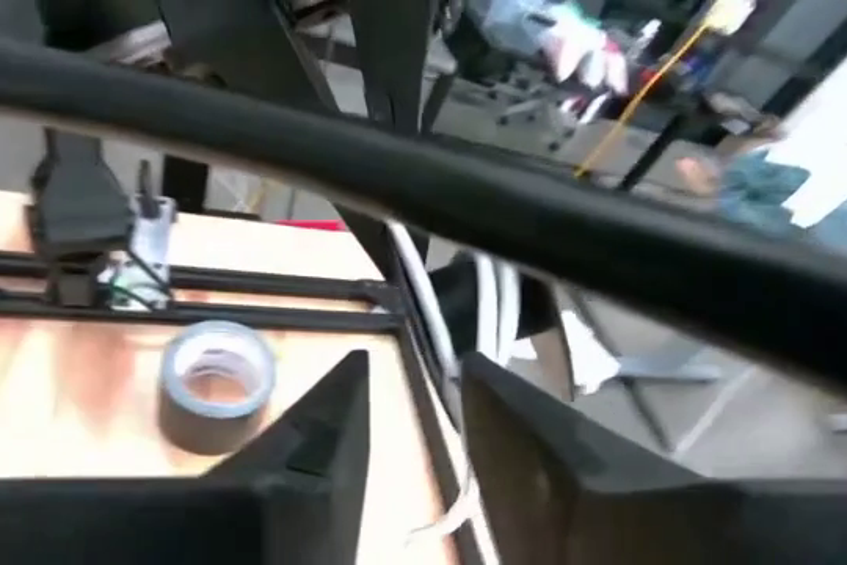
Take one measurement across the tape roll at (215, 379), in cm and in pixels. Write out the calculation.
Real size ≈ 9.6 cm
Opposite edges: (159, 388), (272, 388)
Apparent size = 272 − 159 = 113 px
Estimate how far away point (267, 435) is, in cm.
6.7
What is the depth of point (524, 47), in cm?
191.3
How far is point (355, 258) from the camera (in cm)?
73.8
